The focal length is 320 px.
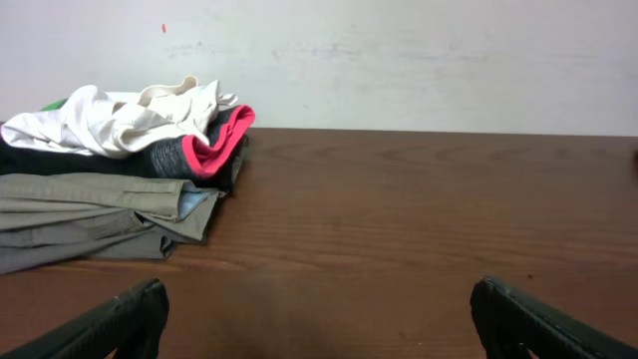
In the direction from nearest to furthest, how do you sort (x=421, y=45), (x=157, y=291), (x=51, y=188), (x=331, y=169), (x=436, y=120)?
1. (x=157, y=291)
2. (x=51, y=188)
3. (x=331, y=169)
4. (x=421, y=45)
5. (x=436, y=120)

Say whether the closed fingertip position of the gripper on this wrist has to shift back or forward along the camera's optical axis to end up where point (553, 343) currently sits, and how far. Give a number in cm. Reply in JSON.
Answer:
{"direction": "back", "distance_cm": 3.1}

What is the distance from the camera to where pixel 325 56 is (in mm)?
552

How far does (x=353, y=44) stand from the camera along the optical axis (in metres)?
0.55

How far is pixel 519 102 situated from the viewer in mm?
627

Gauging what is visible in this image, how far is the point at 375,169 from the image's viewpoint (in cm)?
50.4

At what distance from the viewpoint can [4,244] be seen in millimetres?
286

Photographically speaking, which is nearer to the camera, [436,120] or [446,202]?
[446,202]

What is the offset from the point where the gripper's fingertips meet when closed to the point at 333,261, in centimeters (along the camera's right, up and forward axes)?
(1.3, -5.1, 24.0)

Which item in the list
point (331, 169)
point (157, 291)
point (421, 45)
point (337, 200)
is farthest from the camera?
point (421, 45)

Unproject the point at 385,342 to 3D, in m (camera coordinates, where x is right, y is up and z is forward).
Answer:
(0.052, -0.132, 0.263)

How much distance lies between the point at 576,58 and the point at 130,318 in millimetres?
771

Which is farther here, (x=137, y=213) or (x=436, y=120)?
(x=436, y=120)

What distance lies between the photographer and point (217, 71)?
54.9 cm

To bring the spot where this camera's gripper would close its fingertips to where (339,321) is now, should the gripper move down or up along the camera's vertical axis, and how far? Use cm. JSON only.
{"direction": "down", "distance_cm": 8.7}

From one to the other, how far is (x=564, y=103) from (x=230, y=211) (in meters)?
0.67

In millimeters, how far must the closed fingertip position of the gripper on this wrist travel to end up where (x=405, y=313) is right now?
223

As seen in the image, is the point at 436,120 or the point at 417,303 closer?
the point at 417,303

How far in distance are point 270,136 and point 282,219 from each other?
239mm

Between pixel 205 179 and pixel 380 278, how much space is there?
0.21m

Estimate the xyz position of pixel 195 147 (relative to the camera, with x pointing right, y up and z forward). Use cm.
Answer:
(-13.0, 3.4, 33.4)

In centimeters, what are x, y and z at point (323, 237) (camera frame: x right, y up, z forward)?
(0.2, -6.5, 36.5)

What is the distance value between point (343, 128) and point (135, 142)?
38.6 cm

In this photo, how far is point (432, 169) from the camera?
0.52m

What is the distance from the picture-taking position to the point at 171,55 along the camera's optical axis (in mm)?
530

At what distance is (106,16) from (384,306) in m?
0.57

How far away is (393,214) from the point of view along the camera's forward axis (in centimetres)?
40.9
